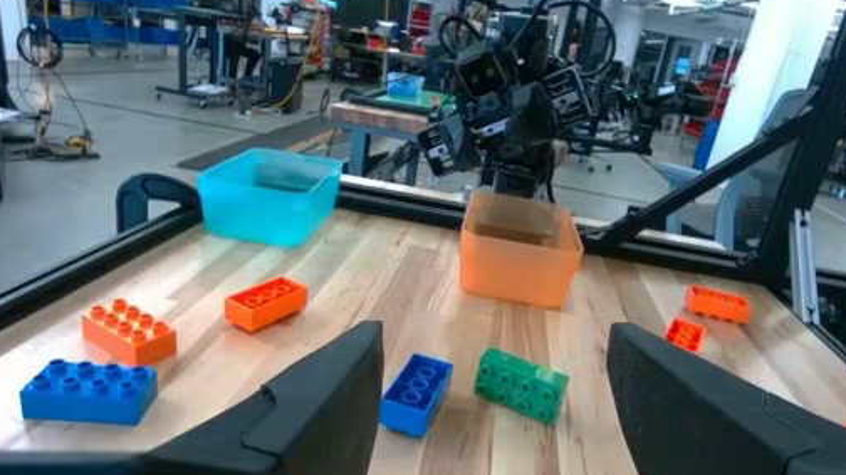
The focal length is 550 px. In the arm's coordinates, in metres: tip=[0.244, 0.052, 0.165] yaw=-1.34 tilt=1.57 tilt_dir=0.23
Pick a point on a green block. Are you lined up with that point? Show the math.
Green block: at (522, 383)
Going straight down, the gripper lands: below the image
Error right in the image ≈ 0.059 m
Error up in the image ≈ 0.238 m
Image right, in the arm's axes = (cos(yaw), sin(yaw)) = (cos(-1.34), sin(-1.34)) = (0.229, -0.973)
Image up, in the arm's axes = (-sin(yaw), cos(yaw)) = (0.973, 0.229)
Move = error right * image right + error up * image up = 0.059 * (0.229, -0.973) + 0.238 * (0.973, 0.229) = (0.245, -0.003) m
New position = tip + move = (0.244, 0.052) + (0.245, -0.003) = (0.489, 0.049) m
Distance to move = sqrt(0.245^2 + (-0.003)^2) = 0.245 m
Lined up (within 0.02 m)? 0.245 >= 0.02, so no
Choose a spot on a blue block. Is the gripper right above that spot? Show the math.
Blue block: at (417, 393)
Going straight down, the gripper lands: below the image
Error right in the image ≈ -0.015 m
Error up in the image ≈ 0.213 m
Image right, in the arm's axes = (cos(yaw), sin(yaw)) = (cos(-1.34), sin(-1.34)) = (0.229, -0.973)
Image up, in the arm's axes = (-sin(yaw), cos(yaw)) = (0.973, 0.229)
Move = error right * image right + error up * image up = -0.015 * (0.229, -0.973) + 0.213 * (0.973, 0.229) = (0.204, 0.063) m
New position = tip + move = (0.244, 0.052) + (0.204, 0.063) = (0.448, 0.115) m
Distance to move = sqrt(0.204^2 + 0.063^2) = 0.214 m
Lined up (within 0.02 m)? 0.214 >= 0.02, so no
